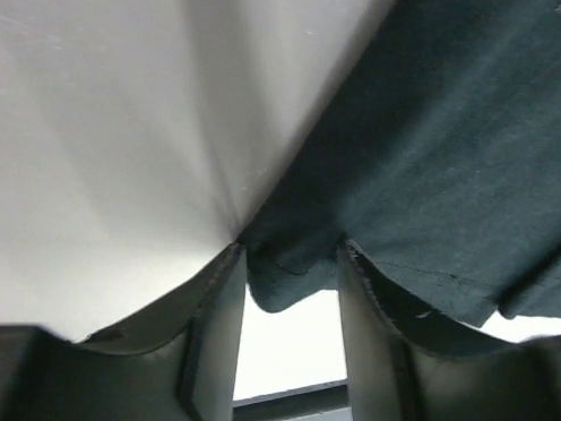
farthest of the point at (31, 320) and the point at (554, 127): point at (31, 320)
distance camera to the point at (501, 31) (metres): 0.100
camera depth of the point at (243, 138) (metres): 0.119
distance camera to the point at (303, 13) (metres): 0.095
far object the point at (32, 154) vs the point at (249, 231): point at (249, 231)
